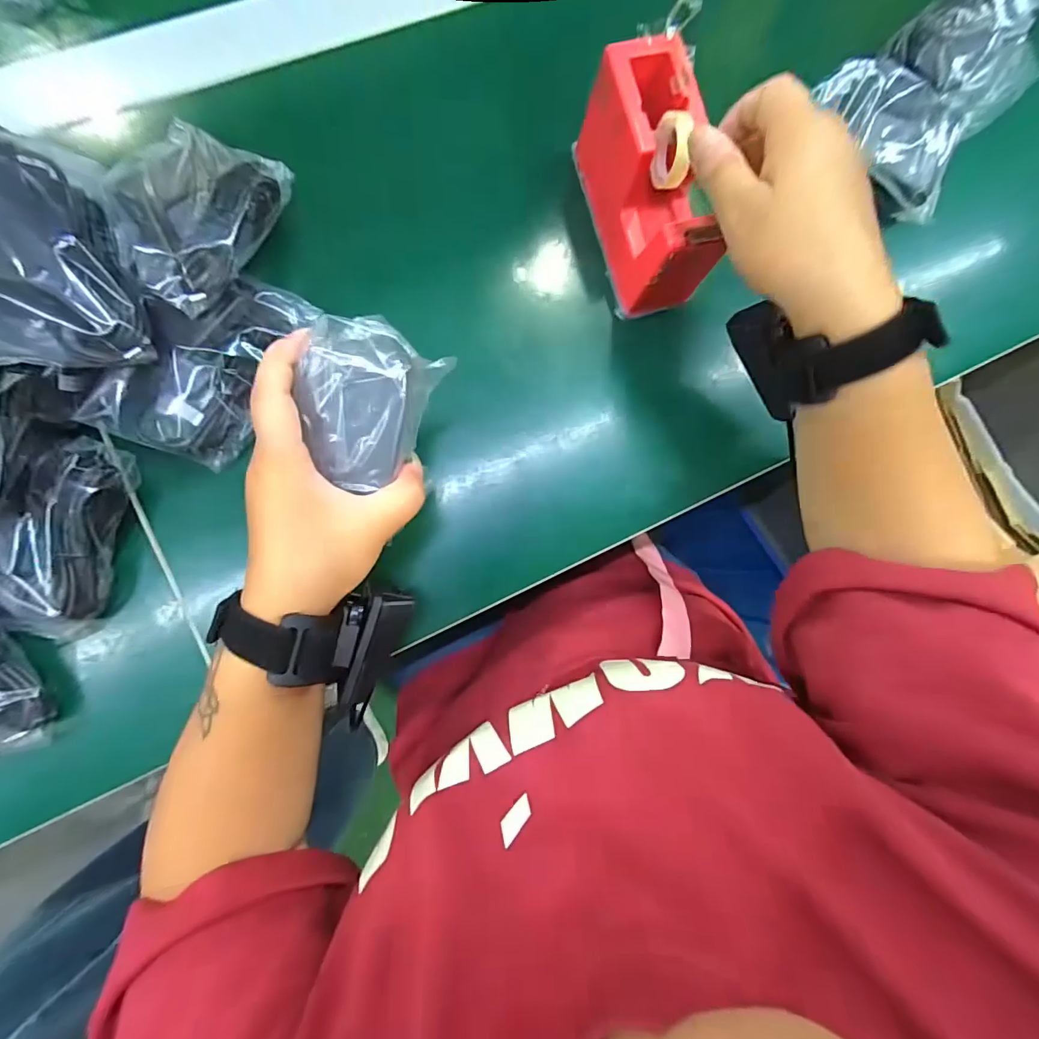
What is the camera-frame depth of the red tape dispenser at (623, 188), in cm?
30.3
